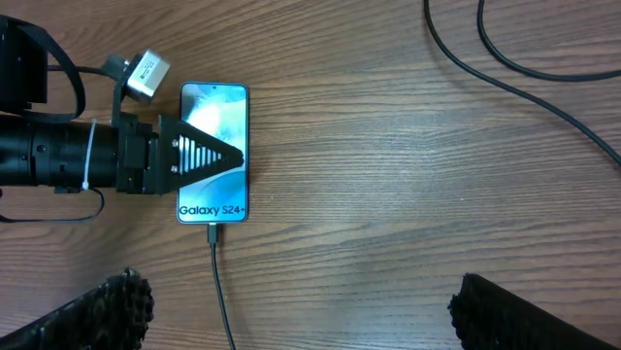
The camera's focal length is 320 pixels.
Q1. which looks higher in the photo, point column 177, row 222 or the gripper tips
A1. Point column 177, row 222

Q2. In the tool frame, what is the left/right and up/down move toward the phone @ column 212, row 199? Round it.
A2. Left 0.11 meters / down 0.10 meters

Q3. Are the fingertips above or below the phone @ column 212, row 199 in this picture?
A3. Below

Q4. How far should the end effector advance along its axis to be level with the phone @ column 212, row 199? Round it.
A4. 0.24 meters

